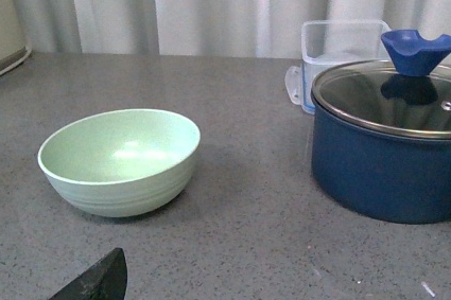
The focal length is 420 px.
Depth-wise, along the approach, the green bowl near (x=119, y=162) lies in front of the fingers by 0.29 m.
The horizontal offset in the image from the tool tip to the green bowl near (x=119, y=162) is 0.15 m left.
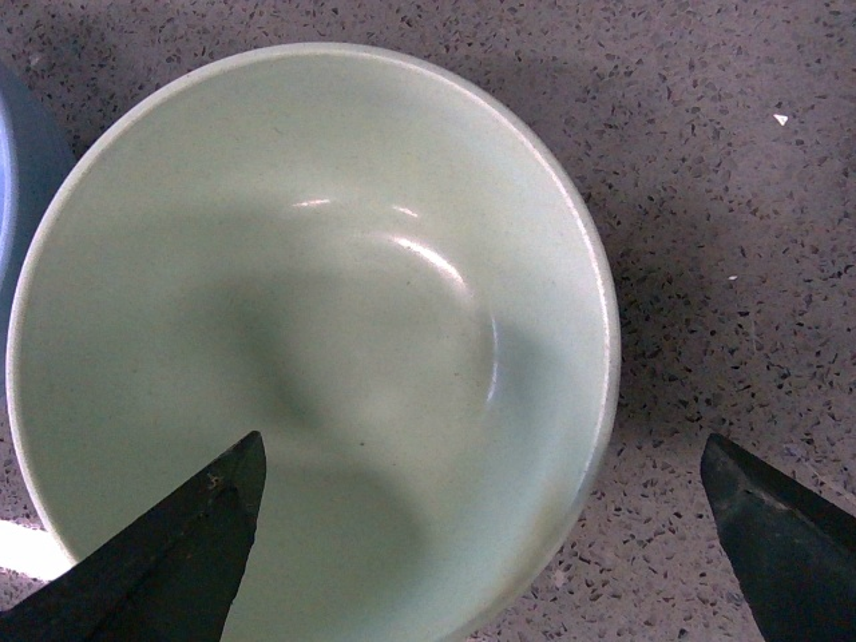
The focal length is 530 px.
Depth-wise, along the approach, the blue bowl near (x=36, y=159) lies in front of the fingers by 0.06 m.
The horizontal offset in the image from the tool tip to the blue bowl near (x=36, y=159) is 0.10 m left.
